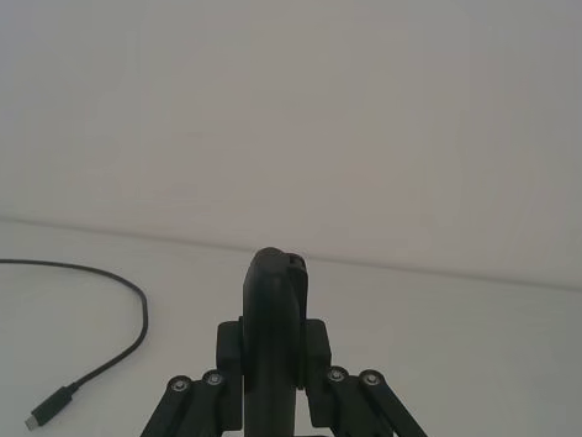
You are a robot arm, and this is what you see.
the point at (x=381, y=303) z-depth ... 44 cm
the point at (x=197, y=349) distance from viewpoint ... 36 cm
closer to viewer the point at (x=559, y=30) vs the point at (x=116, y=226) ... the point at (x=559, y=30)
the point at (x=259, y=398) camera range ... 15 cm
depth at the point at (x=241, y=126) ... 51 cm
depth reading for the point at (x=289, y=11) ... 46 cm
